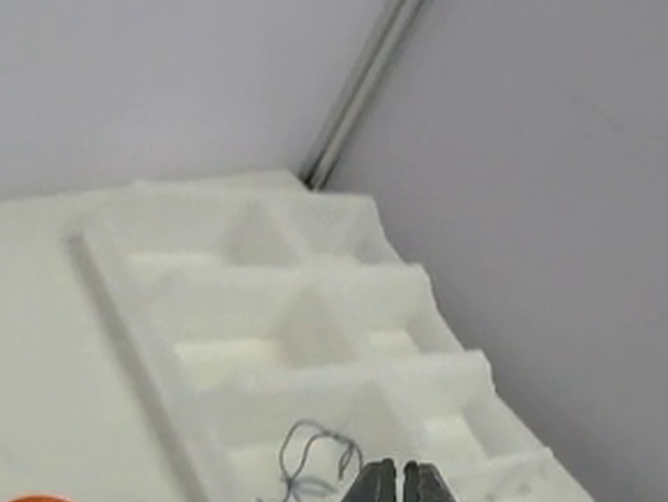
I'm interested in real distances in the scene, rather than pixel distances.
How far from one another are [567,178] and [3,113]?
21.42 inches

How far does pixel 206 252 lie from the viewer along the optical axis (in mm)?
936

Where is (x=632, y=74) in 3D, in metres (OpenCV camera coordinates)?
(0.292, -0.171, 0.892)

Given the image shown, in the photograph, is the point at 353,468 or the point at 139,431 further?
the point at 353,468

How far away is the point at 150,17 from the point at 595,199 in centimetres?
46.4

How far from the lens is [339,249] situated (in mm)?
1046

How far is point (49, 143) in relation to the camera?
869 mm

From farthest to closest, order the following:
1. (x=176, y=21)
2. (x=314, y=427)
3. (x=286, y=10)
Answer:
(x=286, y=10), (x=176, y=21), (x=314, y=427)

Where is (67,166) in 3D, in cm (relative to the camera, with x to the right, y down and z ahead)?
(-25.2, -7.7, 90.2)

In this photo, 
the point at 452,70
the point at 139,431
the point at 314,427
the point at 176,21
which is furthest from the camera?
the point at 452,70

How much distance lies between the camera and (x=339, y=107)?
44.10 inches

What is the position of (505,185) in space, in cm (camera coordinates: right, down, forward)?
(19.0, -7.1, 100.2)

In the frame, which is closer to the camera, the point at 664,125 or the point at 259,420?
the point at 259,420

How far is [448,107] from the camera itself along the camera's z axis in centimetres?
104.2

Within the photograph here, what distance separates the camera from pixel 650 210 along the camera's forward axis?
2.929ft

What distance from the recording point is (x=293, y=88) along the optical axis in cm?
104.8

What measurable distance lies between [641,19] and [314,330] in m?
0.432

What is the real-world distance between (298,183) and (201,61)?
24.3 cm

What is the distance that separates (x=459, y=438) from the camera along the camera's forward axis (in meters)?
0.890

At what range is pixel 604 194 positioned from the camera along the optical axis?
0.924 m

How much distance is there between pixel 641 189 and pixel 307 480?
0.439 meters

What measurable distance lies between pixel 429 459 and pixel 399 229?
0.419 metres

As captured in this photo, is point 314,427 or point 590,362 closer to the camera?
point 314,427
